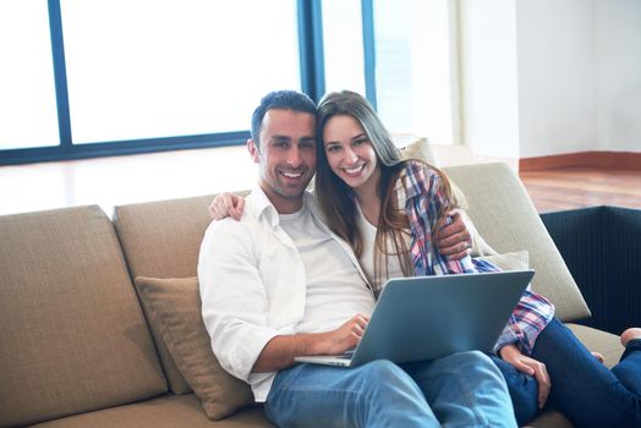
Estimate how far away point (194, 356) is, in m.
1.917
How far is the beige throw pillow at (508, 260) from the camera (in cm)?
232.6
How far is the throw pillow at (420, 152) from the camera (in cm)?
246.7
